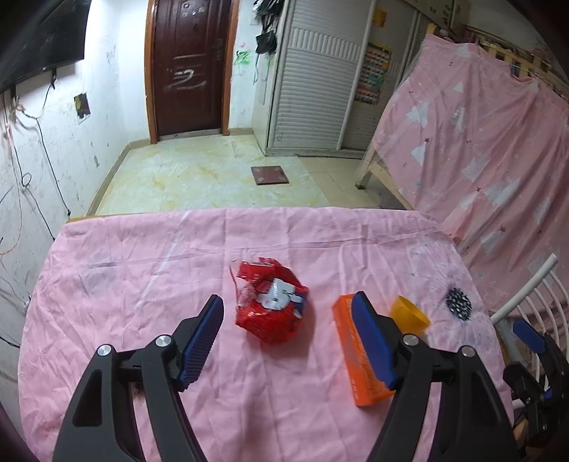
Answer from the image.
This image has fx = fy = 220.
The yellow bin at (408, 316) is the goal: which vertical direction on screen gets the orange box at (368, 390) there?
up
Going by the photo, to move the yellow bin at (408, 316) to where the red snack wrapper is, would you go right or left?
left
The red snack wrapper: which way does the orange box at (368, 390) have to move to get there, right or left?
left
Is the 10 cm opening of the gripper too small for the red snack wrapper?
no
